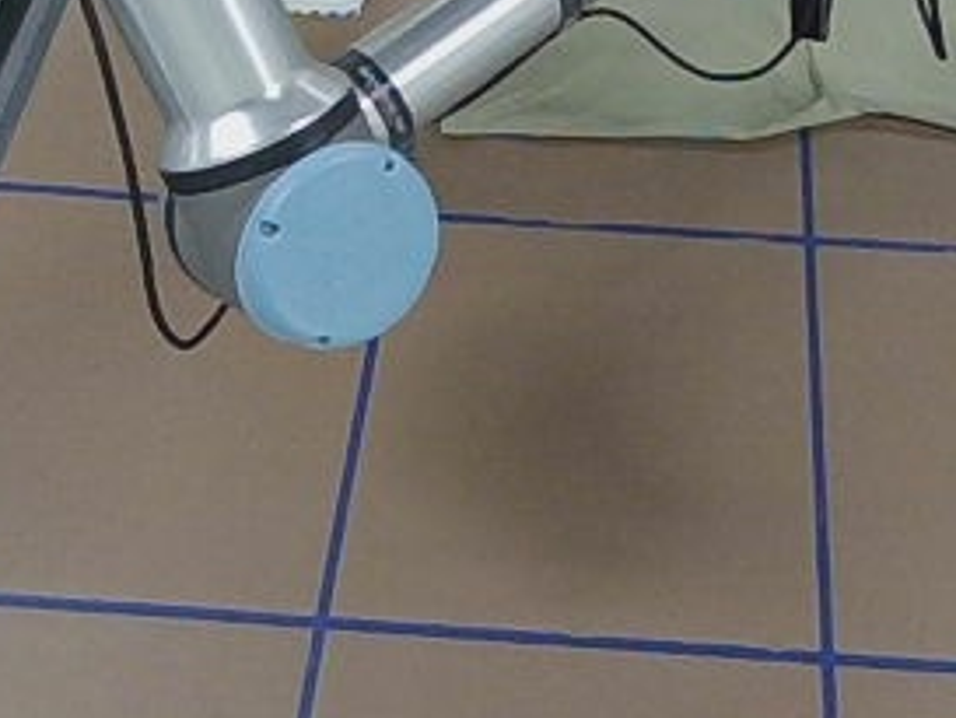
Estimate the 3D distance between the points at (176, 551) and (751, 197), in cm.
61.9
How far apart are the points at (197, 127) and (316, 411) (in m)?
0.499
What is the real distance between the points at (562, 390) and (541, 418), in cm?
3.4
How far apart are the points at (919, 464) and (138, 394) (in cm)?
68.4
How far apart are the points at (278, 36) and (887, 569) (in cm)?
66.5
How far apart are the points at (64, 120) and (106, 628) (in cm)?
54.0
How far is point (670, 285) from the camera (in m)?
1.209
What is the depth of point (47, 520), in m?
1.072
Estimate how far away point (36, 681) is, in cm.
99.7
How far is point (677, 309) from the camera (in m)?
1.192
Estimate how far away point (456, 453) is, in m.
1.109
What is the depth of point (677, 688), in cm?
99.5
